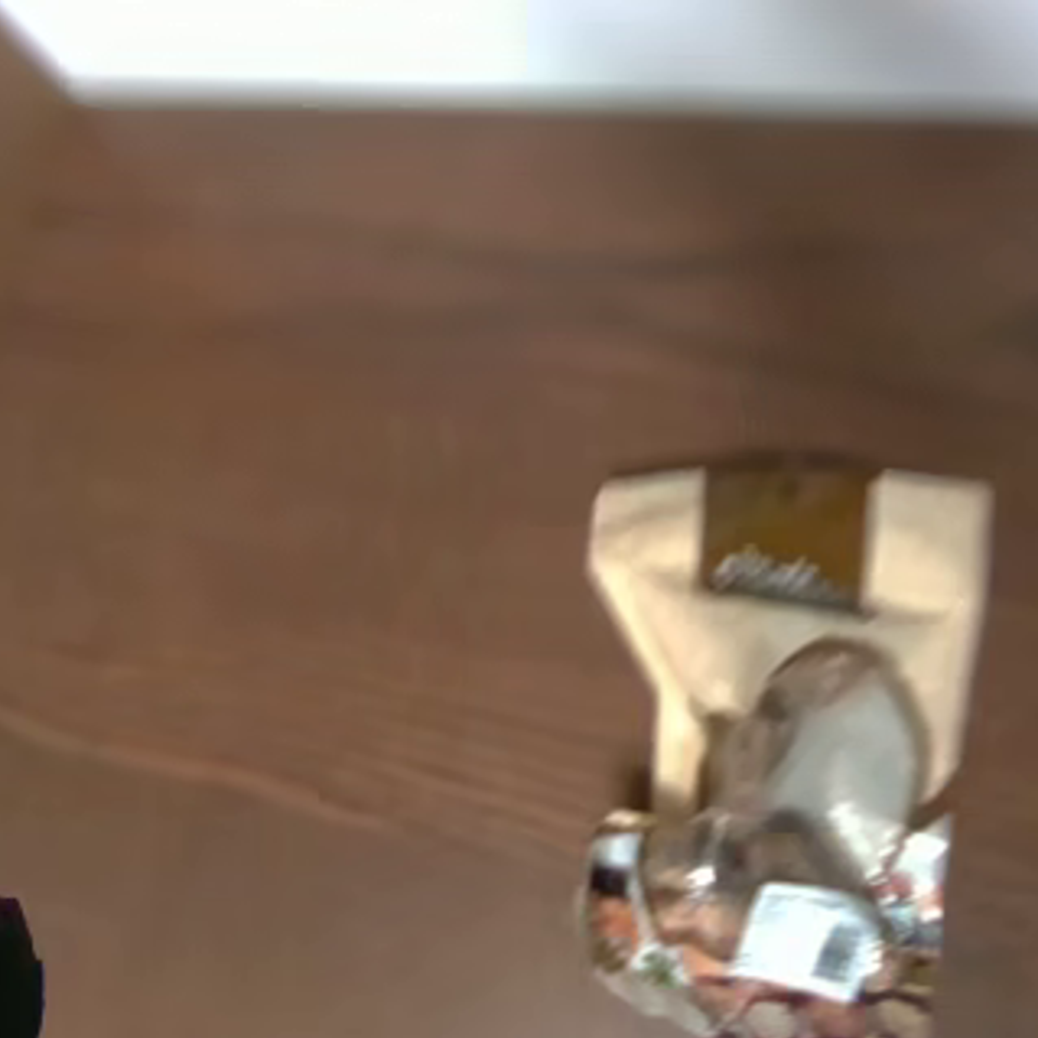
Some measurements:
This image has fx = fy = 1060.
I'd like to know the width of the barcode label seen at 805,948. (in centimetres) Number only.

4.7

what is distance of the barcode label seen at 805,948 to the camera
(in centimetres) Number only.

37.2

